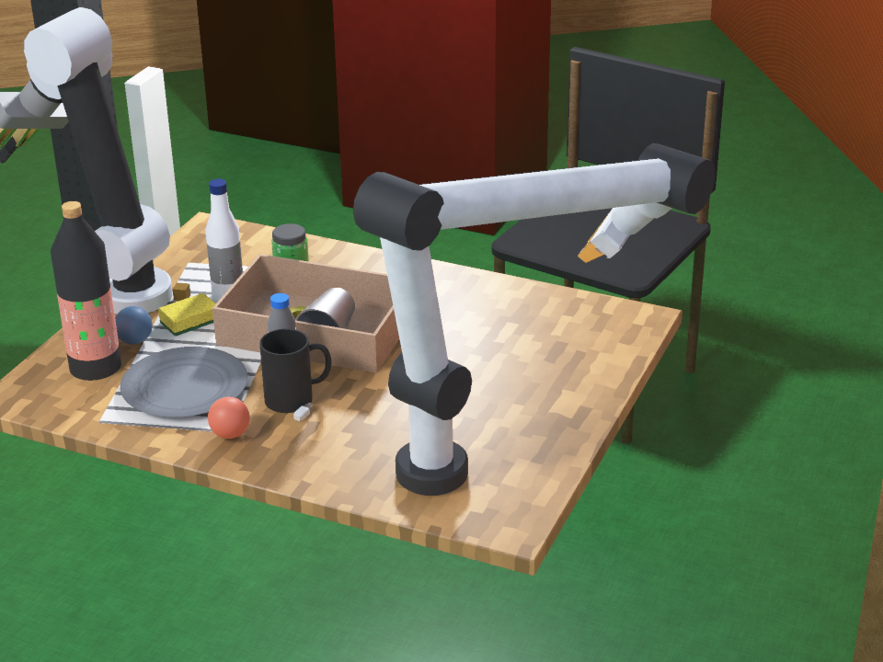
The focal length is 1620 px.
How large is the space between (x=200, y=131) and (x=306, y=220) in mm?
793

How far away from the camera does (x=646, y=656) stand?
3479mm

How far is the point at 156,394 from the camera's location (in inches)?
106.43

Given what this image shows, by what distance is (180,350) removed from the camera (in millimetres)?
2801

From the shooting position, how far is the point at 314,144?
18.391 ft

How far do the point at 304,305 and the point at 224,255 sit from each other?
171 mm

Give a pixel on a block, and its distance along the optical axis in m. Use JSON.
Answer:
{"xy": [181, 291], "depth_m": 2.956}

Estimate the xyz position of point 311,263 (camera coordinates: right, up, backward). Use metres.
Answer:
(-0.235, 0.122, -2.929)

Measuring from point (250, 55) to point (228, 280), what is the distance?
2.740 m

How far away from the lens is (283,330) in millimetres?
2667

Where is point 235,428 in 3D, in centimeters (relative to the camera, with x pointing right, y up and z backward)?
(-32.7, -15.5, -256.8)

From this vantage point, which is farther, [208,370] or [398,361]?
[208,370]

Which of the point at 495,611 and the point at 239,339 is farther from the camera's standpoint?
the point at 495,611

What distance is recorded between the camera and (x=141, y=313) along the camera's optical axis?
2.817 metres

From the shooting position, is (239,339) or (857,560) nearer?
(239,339)

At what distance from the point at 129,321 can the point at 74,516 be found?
125.1cm

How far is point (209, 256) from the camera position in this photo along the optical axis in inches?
115.02

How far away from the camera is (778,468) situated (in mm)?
4039
